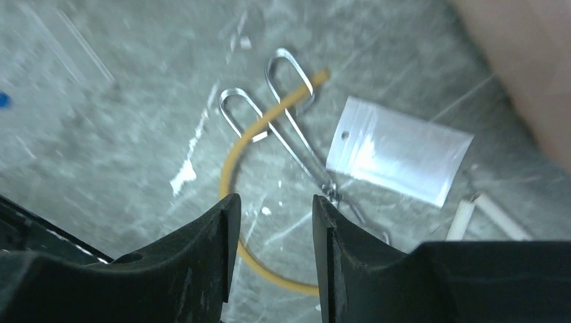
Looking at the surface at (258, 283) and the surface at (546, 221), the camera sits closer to the surface at (546, 221).
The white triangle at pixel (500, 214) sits 0.23 m from the camera.
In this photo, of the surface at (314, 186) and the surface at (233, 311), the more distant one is the surface at (233, 311).
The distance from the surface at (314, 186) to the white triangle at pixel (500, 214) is 0.14 m.
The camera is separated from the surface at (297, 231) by 0.28 m.
